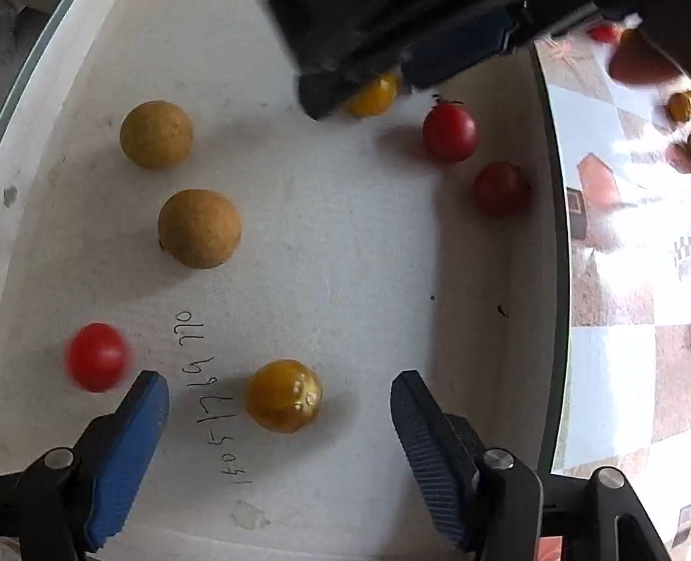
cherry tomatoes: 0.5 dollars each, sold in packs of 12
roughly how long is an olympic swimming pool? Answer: 50 metres
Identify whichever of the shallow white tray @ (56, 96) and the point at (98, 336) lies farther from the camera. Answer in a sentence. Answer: Of the two, the shallow white tray @ (56, 96) and the point at (98, 336), the farther is the shallow white tray @ (56, 96).
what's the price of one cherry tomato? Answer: 0.5 dollars
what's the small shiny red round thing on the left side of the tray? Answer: looks like a cherry tomato
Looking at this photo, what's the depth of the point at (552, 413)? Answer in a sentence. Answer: Looking through the camera, the point at (552, 413) is about 12 cm away.
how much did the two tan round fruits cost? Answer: can't tell from the photo
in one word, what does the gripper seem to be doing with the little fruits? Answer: sorting
